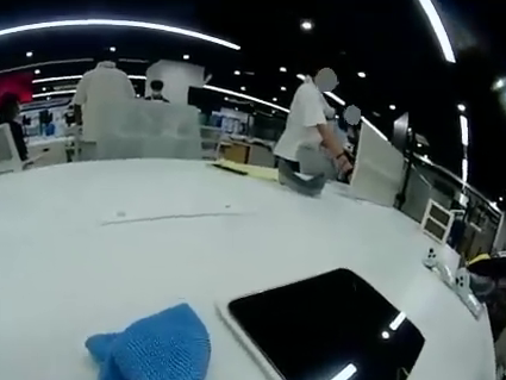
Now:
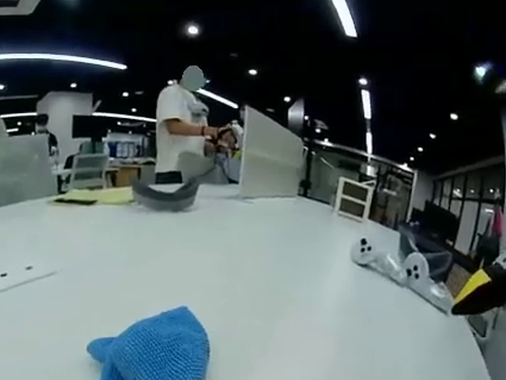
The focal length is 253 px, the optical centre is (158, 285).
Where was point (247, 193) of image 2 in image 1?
[356, 194]
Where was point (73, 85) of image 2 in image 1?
[185, 56]
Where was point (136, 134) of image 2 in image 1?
[242, 111]
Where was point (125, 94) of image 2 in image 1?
[237, 73]
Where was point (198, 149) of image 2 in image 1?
[315, 144]
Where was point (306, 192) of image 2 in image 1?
[401, 205]
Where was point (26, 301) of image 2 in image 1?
[256, 223]
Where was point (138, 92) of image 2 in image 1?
[249, 72]
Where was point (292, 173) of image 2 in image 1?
[391, 185]
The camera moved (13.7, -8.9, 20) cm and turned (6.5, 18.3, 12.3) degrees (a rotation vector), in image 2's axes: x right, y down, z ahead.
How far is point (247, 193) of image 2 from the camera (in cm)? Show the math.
Match in image 1: (356, 194)
Lens distortion: too large to triangulate
Depth ≈ 88.7 cm
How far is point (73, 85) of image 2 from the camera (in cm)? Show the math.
Match in image 1: (185, 56)
Lens distortion: too large to triangulate
Depth ≈ 406.0 cm
